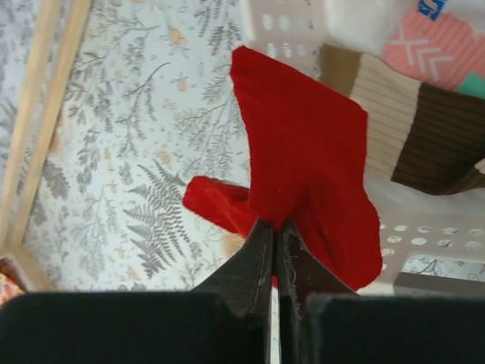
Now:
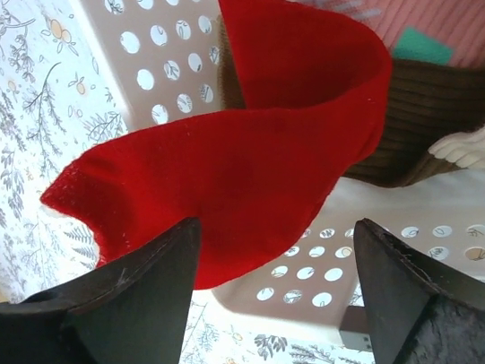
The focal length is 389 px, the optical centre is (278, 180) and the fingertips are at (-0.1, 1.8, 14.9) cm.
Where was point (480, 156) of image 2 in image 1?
out of view
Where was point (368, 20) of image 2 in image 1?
[442, 63]
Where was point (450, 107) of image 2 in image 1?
out of view
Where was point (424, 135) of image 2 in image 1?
[472, 156]
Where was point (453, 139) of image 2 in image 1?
out of view
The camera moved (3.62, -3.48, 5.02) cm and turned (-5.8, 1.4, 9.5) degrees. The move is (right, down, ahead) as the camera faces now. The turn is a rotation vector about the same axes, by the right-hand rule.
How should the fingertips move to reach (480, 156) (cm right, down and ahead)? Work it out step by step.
Same point in image 1: out of view, so can't triangulate
Depth ≈ 15.8 cm
Right of the camera = (x − centre x) × depth / focal length = (480 − 278) × 15.8 / 389 = 8.2 cm
Down from the camera = (y − centre y) × depth / focal length = (156 − 180) × 15.8 / 389 = -1.0 cm
From the fingertips = (right, down, depth) − fingertips = (8.2, -1.0, 15.8) − (-0.1, 1.8, 14.9) = (8.3, -2.8, 0.9) cm
Between the fingers? no
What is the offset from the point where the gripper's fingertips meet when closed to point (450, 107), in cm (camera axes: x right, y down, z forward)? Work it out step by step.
Same point in image 1: out of view, so can't triangulate
Depth ≈ 15.8 cm
Right of the camera = (x − centre x) × depth / focal length = (450 − 278) × 15.8 / 389 = 7.0 cm
Down from the camera = (y − centre y) × depth / focal length = (107 − 180) × 15.8 / 389 = -3.0 cm
From the fingertips = (right, down, depth) − fingertips = (7.0, -3.0, 15.8) − (-0.1, 1.8, 14.9) = (7.1, -4.8, 0.9) cm
Between the fingers? no
